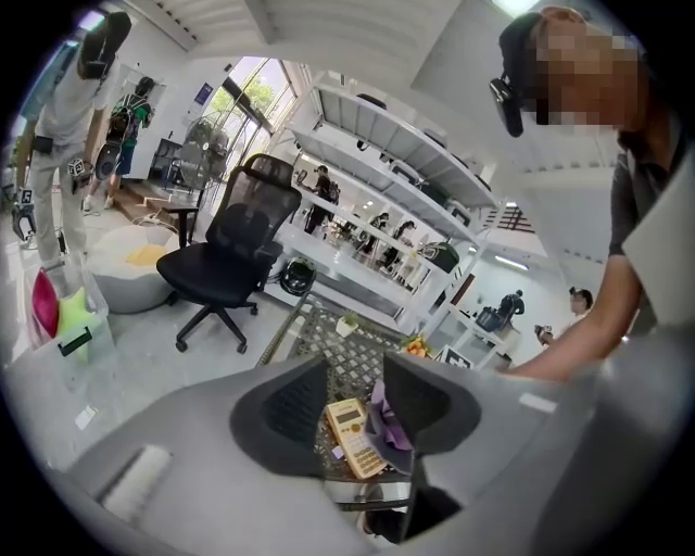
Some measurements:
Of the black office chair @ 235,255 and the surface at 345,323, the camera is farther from the black office chair @ 235,255.
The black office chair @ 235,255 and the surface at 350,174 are 1.36 meters apart.
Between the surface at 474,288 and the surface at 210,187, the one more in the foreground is the surface at 210,187.
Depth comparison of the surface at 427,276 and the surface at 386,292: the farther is the surface at 427,276.
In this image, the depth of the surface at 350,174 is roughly 1.56 meters.
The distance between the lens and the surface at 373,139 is 1.38 meters.
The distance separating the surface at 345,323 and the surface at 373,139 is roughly 1.82 meters.
